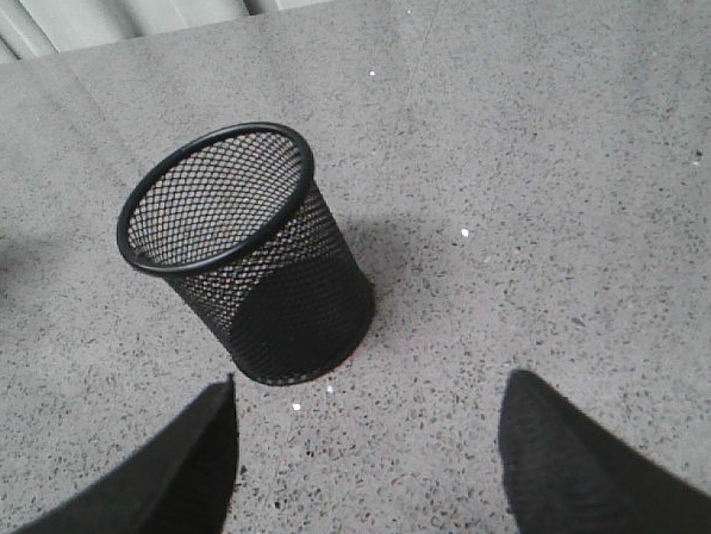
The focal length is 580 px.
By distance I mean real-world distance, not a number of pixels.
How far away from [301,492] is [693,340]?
175 millimetres

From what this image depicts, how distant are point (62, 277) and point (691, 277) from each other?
38.2cm

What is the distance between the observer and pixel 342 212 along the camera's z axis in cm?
36.2

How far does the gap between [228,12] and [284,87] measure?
18.9cm

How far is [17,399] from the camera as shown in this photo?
13.52 inches

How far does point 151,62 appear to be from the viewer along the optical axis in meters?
0.606

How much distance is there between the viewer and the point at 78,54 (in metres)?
0.687

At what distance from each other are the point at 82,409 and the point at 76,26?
0.526 metres

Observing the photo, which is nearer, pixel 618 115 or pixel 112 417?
pixel 112 417

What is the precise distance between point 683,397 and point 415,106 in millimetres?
262

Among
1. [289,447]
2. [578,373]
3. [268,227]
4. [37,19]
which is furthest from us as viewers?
[37,19]

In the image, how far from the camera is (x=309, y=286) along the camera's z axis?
0.844ft

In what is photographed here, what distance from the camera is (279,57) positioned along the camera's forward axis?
20.62 inches

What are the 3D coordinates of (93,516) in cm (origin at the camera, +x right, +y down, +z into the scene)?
(-3.1, 3.0, 7.1)

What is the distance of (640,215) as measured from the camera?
0.943 feet

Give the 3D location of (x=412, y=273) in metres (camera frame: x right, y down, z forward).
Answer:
(0.031, 0.004, 0.311)

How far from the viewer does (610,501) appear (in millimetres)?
69

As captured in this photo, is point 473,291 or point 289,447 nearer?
point 289,447

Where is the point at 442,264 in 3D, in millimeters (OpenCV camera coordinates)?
(46, -2, 309)

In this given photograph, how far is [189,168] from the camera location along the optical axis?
283 millimetres

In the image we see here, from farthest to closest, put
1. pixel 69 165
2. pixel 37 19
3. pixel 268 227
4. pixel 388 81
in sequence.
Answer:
pixel 37 19 > pixel 69 165 > pixel 388 81 > pixel 268 227

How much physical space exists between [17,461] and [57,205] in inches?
9.14

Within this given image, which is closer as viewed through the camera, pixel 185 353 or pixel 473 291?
pixel 473 291
